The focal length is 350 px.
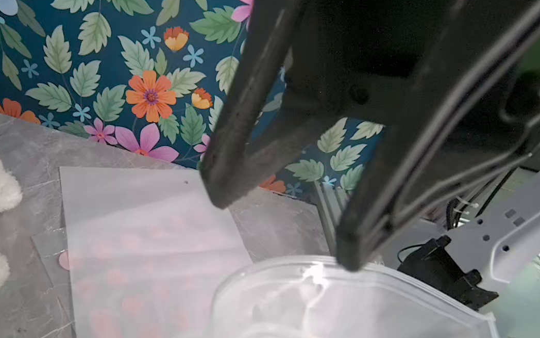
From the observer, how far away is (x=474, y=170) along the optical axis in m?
0.102

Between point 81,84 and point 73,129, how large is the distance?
87 mm

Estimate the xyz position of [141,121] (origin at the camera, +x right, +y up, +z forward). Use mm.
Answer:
(-240, 83, 624)

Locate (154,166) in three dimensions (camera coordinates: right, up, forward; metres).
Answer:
(-0.201, 0.004, 0.576)

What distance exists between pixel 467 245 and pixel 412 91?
39.6cm

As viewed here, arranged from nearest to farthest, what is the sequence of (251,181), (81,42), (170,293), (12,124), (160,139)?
1. (251,181)
2. (170,293)
3. (12,124)
4. (81,42)
5. (160,139)

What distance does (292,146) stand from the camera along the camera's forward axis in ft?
0.424

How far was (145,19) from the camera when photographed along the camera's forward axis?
541mm

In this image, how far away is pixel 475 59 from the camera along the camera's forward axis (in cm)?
7.4

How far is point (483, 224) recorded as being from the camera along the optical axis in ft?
1.352

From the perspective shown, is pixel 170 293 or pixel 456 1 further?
pixel 170 293

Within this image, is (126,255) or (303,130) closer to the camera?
(303,130)

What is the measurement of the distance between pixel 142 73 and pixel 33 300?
387 mm

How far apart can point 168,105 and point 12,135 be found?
0.258 m

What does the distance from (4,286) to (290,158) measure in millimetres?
361

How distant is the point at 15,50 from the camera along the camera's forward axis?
526 mm

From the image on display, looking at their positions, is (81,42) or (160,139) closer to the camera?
(81,42)

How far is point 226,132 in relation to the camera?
99 millimetres

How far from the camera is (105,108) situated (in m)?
0.600

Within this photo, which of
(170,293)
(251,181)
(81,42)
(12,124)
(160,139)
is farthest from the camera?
(160,139)

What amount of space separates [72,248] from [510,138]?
16.69 inches

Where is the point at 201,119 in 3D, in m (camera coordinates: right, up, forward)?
(-0.131, 0.084, 0.643)

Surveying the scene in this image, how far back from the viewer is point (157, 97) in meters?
0.608
